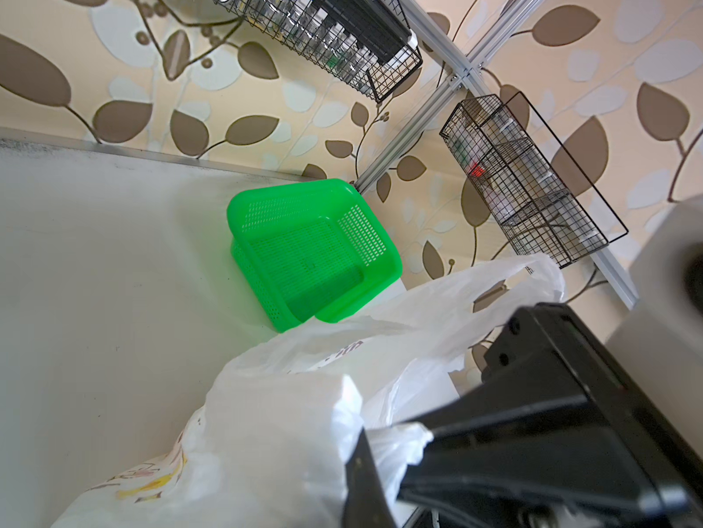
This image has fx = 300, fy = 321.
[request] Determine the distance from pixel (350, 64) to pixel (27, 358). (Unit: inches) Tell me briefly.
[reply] About 19.6 inches.
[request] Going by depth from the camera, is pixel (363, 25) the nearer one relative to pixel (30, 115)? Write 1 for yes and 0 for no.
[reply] 1
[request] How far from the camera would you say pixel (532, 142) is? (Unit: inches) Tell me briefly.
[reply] 25.1 inches, roughly.
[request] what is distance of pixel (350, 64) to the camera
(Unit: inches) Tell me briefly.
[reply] It's about 15.3 inches away.
